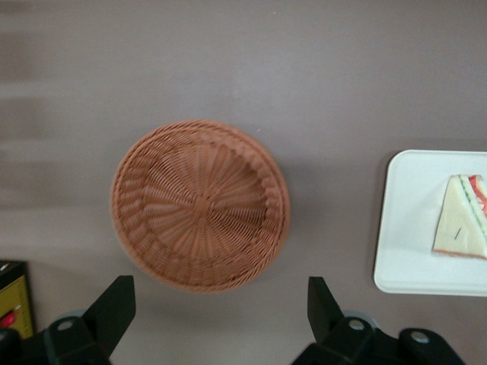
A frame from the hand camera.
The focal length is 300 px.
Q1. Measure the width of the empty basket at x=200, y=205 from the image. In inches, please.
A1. Just about 11.5 in.

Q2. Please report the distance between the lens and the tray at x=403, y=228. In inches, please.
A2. Approximately 20.7 in.

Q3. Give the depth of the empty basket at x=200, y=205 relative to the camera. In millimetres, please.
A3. 519 mm or so.

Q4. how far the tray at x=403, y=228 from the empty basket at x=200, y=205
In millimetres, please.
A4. 365 mm

